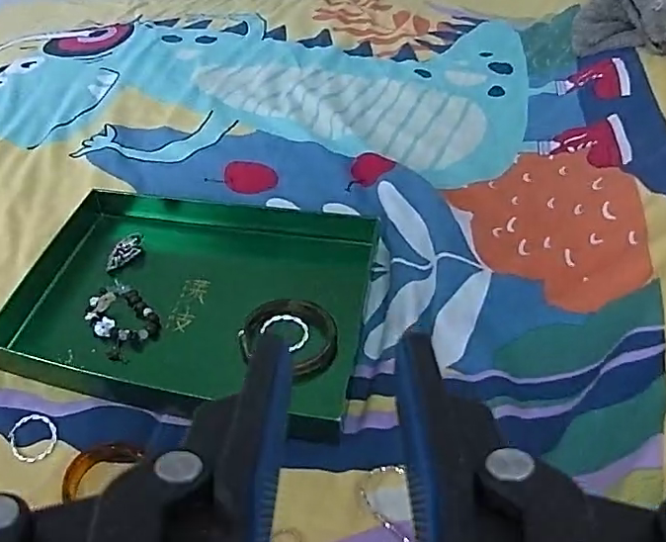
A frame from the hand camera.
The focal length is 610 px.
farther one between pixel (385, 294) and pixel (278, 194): Pixel (278, 194).
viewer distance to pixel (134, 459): 40.4 centimeters.
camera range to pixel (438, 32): 100.6 centimeters.
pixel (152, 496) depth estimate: 7.4 centimeters.
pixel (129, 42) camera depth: 100.8 centimeters.
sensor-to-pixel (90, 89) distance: 85.8 centimeters.
